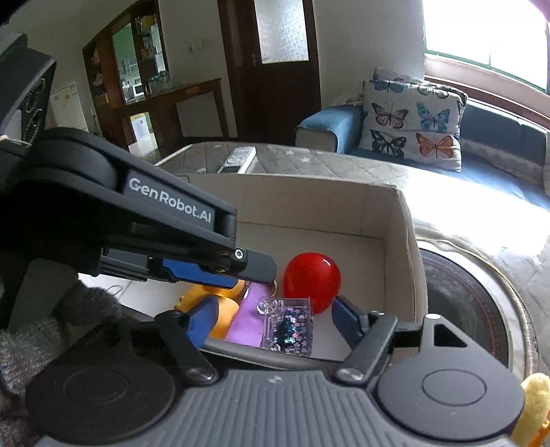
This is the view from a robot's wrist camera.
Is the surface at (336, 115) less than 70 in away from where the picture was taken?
Yes
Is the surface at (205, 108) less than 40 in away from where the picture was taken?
No
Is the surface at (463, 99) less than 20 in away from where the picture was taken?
No
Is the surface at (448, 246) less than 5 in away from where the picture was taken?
No
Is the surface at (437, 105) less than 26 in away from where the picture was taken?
No
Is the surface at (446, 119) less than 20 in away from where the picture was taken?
No
